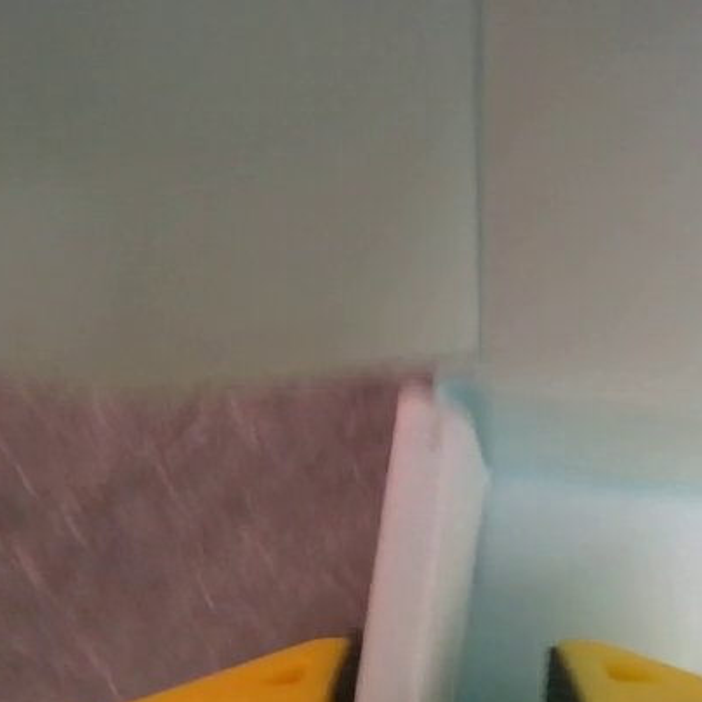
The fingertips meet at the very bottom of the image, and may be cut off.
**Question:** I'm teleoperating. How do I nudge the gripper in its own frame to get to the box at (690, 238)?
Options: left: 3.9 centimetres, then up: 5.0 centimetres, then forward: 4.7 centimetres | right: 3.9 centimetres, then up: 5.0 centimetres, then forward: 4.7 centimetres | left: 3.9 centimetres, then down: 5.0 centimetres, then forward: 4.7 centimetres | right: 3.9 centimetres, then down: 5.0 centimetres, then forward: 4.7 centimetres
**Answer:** right: 3.9 centimetres, then up: 5.0 centimetres, then forward: 4.7 centimetres

